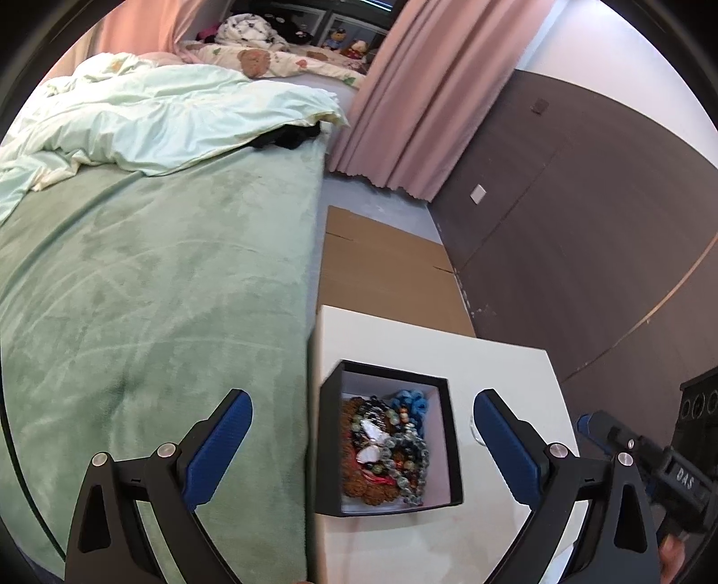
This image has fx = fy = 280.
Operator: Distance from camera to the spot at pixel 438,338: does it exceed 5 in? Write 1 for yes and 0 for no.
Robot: 1
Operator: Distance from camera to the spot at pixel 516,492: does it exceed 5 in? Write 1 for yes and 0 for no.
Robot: 0
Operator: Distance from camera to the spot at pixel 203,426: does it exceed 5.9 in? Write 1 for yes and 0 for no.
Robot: 0
